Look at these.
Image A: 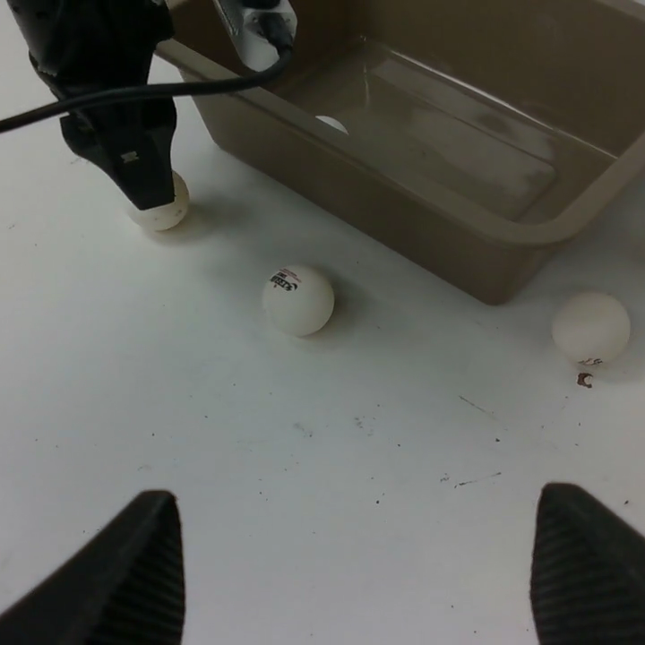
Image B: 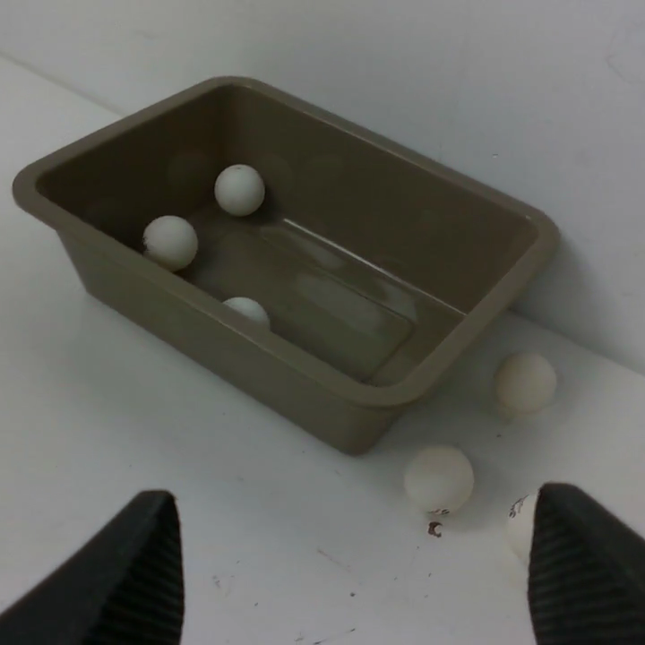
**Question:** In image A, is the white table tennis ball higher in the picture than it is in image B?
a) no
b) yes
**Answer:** a

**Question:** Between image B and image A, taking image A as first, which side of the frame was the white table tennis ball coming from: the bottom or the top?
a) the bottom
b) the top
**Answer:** a

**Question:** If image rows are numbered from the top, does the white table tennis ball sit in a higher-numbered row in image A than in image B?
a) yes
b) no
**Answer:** a

